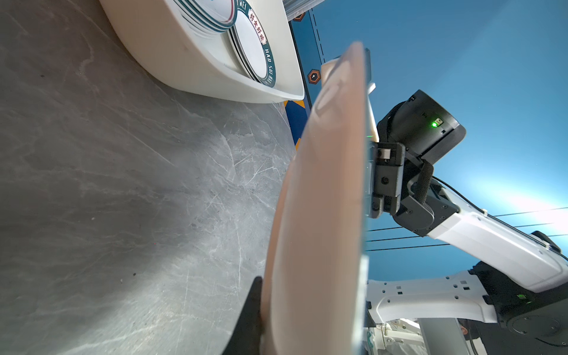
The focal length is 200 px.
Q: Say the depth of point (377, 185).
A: I'd say 20 cm.
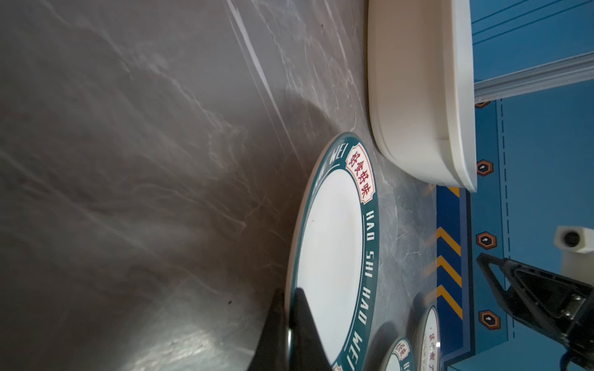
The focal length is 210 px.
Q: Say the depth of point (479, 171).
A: I'd say 62 cm.
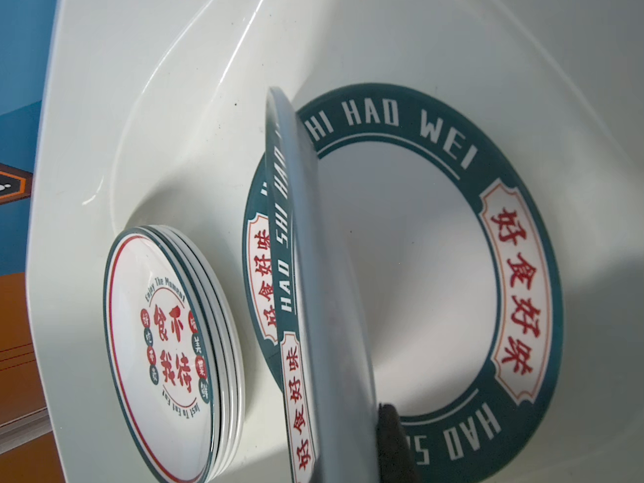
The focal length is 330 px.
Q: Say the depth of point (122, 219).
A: I'd say 32 cm.
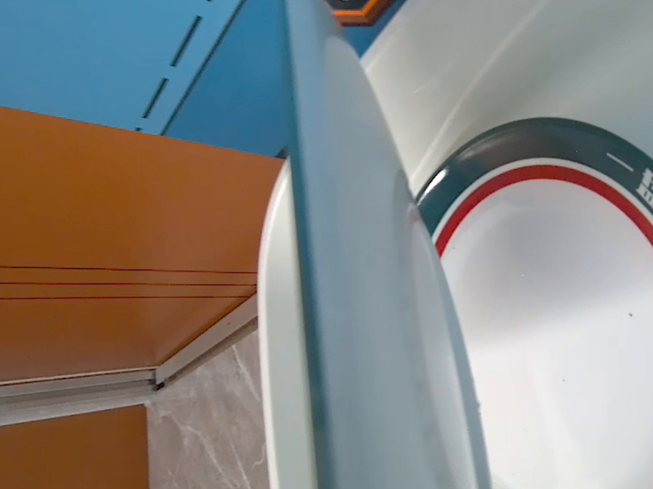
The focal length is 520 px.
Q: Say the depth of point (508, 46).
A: I'd say 22 cm.
